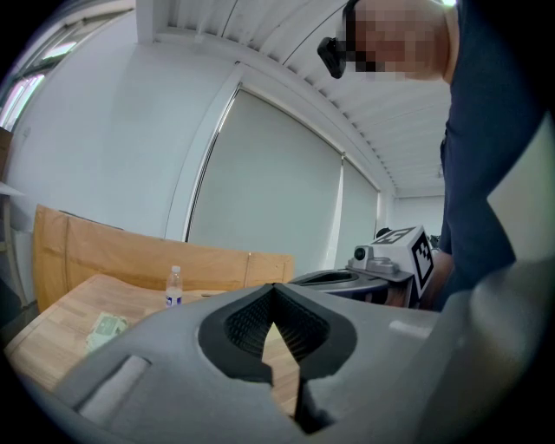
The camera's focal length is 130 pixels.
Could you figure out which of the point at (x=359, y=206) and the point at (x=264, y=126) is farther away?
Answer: the point at (x=359, y=206)
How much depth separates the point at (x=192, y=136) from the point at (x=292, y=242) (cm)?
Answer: roughly 66.5 cm
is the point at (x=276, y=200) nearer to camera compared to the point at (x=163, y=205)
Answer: no
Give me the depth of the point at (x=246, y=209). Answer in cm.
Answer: roughly 108.9 cm
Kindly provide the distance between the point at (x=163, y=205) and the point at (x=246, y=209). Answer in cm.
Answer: roughly 61.9 cm
